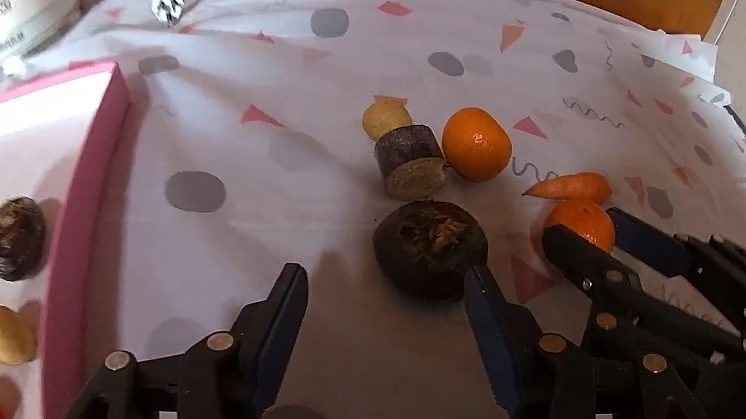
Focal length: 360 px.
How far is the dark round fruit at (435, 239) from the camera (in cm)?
14.7
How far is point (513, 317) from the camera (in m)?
0.08
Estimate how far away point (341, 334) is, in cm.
12.7
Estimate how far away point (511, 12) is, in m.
0.38
